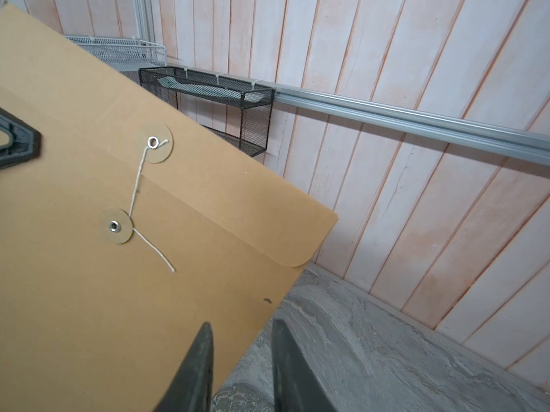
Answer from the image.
What's the z-distance of point (404, 85) from the camera? Answer in a sentence.
Answer: Point (404, 85) sits 44.8 cm from the camera.
Depth of point (481, 63) from the viewer? Answer in a sentence.
Answer: From where the picture was taken, point (481, 63) is about 39.3 cm away.
What is the distance between the camera and point (251, 206)? Answer in a sentence.
Answer: Along the camera's viewing axis, point (251, 206) is 14.5 cm out.
what depth is point (407, 99) at
Answer in a sentence.
Answer: The estimated depth of point (407, 99) from the camera is 45.4 cm.
How far off is point (124, 120) from whoever took this picture? Answer in a sentence.
Answer: The camera is separated from point (124, 120) by 13.2 cm.
